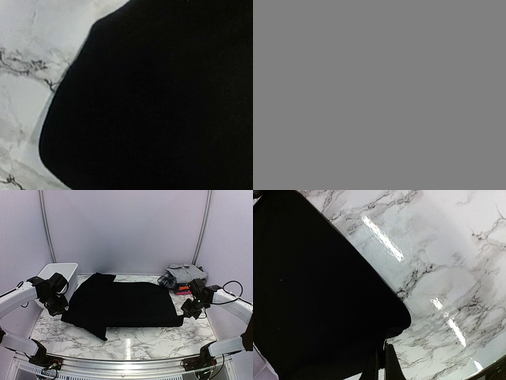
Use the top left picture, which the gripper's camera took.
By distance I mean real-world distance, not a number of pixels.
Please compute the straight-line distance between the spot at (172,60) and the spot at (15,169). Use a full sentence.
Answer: The distance separating the spot at (172,60) and the spot at (15,169) is roughly 12.0 centimetres.
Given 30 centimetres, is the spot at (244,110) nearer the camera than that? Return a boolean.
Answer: True
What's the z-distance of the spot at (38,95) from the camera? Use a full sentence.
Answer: The distance between the lens and the spot at (38,95) is 19.7 centimetres.
